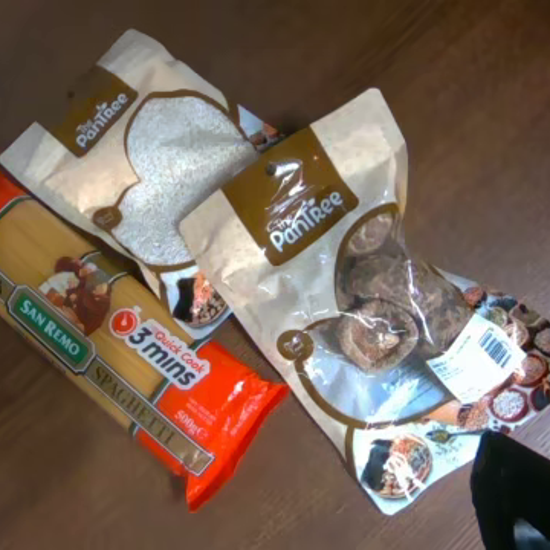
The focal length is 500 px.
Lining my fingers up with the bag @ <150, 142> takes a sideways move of 2.4 inches to the left.
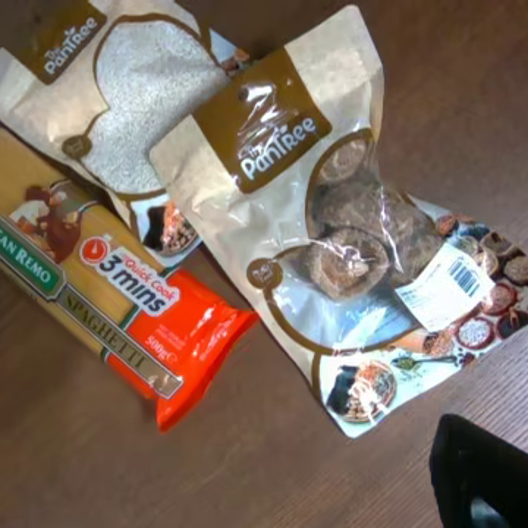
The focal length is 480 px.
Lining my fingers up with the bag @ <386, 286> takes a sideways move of 4.6 inches to the right.
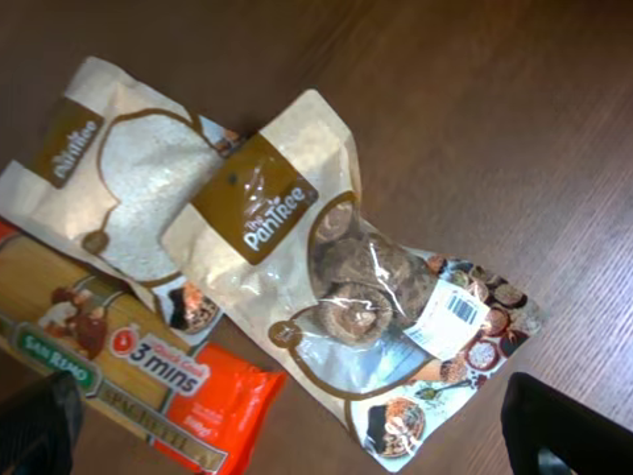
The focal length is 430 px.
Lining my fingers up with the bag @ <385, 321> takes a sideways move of 2.4 inches to the right.
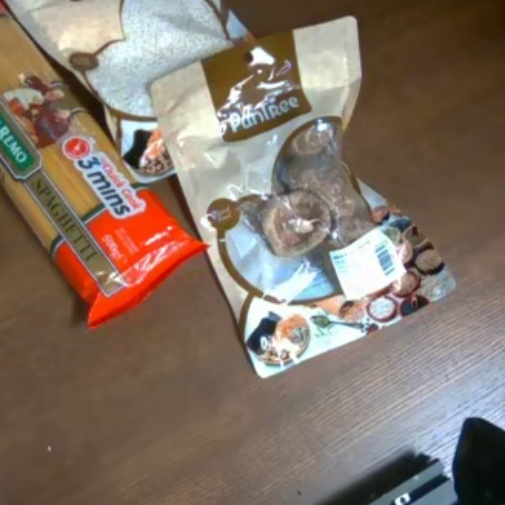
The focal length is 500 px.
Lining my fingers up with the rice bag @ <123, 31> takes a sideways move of 2.8 inches to the left.
